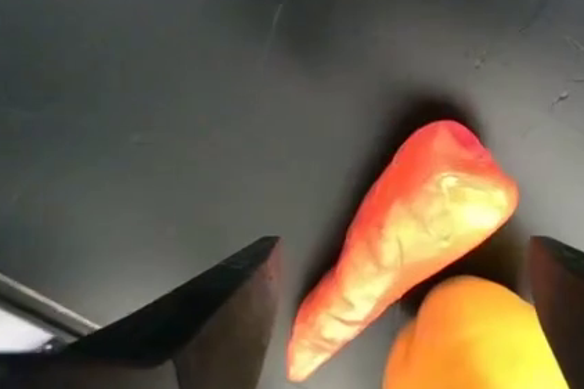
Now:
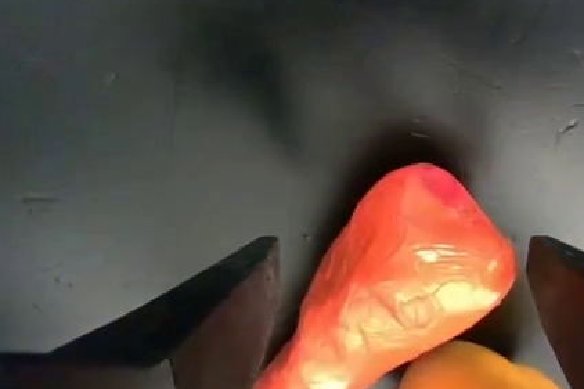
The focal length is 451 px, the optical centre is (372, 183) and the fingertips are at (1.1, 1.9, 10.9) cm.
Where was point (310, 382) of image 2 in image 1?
[351, 294]
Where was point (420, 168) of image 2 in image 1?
[445, 123]
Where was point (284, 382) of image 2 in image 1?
[329, 296]
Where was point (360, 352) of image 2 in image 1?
[396, 262]
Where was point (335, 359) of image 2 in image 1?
[375, 269]
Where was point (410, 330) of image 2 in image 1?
[436, 242]
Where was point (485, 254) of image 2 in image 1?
[494, 181]
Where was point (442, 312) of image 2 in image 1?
[460, 227]
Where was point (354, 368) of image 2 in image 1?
[389, 278]
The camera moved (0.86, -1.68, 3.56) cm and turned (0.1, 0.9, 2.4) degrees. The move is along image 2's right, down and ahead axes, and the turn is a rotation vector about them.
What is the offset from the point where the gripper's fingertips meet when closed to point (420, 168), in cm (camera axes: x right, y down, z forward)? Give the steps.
In image 1: (445, 123)
Lens distortion: small
Corrected for the turn = (445, 123) rotated by (-0.1, -0.9, -2.4) degrees = (435, 121)
Parallax in y = 121 − 168 = -47 px
Pixels from centre = 121 − 183 = -62 px
Depth = (focal length × move down − pixels from centre × move ahead) ÷ parallax = (451 × (-1.68) − (-62) × 3.56) ÷ (-47) = (-757.68 − (-220.72)) ÷ (-47) = -536.96 ÷ (-47) = 11.4 cm
Right of the camera = (x − centre x) × depth ÷ focal length = (420 − 372) × 11.4 ÷ 451 = 1.2 cm
Down from the camera = (y − centre y) × depth ÷ focal length = (168 − 183) × 11.4 ÷ 451 = -0.4 cm
Offset = (right, down, depth) − fingertips = (1.2, -0.4, 11.4) − (1.1, 1.9, 10.9) = (0.1, -2.3, 0.5) cm
Between the fingers? no
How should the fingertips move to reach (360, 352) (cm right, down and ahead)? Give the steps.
In image 1: (396, 262)
Lens distortion: small
Corrected for the turn = (396, 262) rotated by (-0.1, -0.9, -2.4) degrees = (392, 262)
Parallax in y = 262 − 352 = -90 px
Pixels from centre = 262 − 183 = 79 px
Depth = (focal length × move down − pixels from centre × move ahead) ÷ parallax = (451 × (-1.68) − 79 × 3.56) ÷ (-90) = (-757.68 − 281.24) ÷ (-90) = -1038.92 ÷ (-90) = 11.5 cm
Right of the camera = (x − centre x) × depth ÷ focal length = (360 − 372) × 11.5 ÷ 451 = -0.3 cm
Down from the camera = (y − centre y) × depth ÷ focal length = (352 − 183) × 11.5 ÷ 451 = 4.3 cm
Offset = (right, down, depth) − fingertips = (-0.3, 4.3, 11.5) − (1.1, 1.9, 10.9) = (-1.4, 2.4, 0.6) cm
Between the fingers? no
